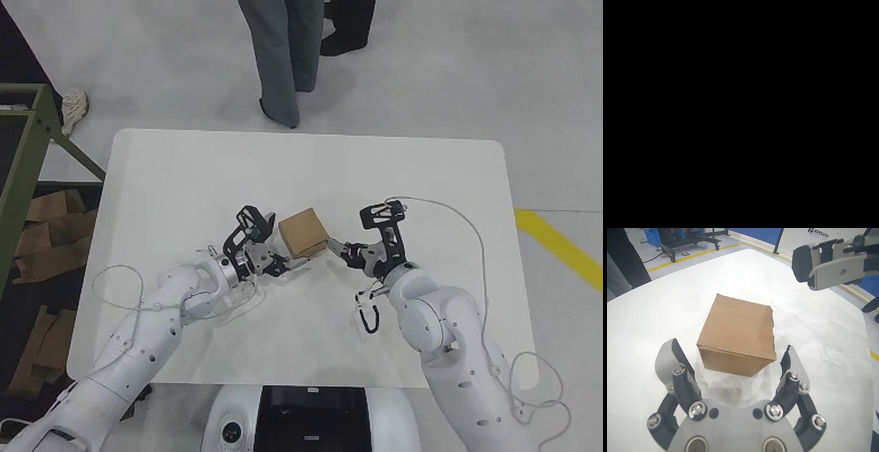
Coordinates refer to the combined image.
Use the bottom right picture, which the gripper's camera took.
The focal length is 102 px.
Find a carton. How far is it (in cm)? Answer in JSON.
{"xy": [736, 333], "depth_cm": 10.8}
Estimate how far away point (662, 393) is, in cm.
13.4
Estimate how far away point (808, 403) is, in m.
0.072
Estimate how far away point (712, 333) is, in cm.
10.4
